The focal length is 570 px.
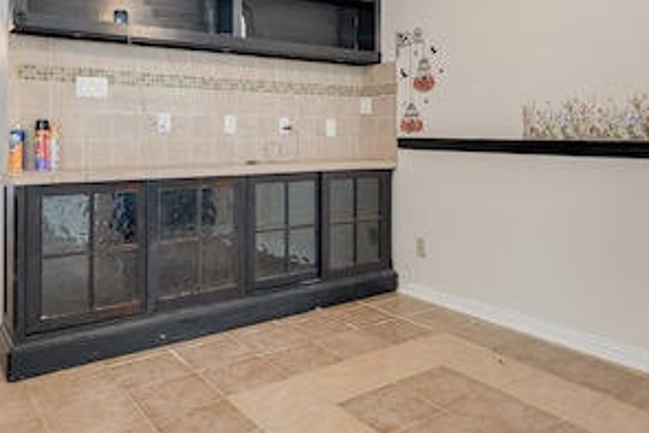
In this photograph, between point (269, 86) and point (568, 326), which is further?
point (269, 86)

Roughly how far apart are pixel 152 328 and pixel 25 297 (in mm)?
611

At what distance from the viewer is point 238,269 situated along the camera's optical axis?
3278mm

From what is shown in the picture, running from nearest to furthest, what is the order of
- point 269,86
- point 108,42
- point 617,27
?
1. point 617,27
2. point 108,42
3. point 269,86

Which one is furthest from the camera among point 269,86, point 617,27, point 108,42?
point 269,86

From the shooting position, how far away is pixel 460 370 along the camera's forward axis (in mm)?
2724

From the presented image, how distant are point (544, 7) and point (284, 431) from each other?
2379 millimetres

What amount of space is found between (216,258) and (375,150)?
4.91ft

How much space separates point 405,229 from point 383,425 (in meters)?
1.81

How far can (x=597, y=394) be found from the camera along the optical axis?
2.46 meters

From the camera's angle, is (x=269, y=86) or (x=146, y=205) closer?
(x=146, y=205)

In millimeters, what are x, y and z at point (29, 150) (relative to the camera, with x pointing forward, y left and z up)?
(2943, 1486, 352)

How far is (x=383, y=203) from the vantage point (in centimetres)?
390

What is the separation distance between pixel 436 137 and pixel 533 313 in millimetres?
1186

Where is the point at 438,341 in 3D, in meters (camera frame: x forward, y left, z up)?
(3.07, -0.60, -0.63)

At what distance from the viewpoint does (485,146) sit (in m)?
3.24

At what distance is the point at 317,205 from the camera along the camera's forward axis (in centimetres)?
355

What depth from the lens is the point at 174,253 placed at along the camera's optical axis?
306 centimetres

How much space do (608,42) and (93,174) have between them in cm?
253

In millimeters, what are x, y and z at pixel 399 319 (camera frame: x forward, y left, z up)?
(3420, -445, -577)

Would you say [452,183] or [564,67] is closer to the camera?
[564,67]

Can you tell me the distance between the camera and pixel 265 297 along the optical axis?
3.37 metres

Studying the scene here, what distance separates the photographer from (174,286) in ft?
10.1
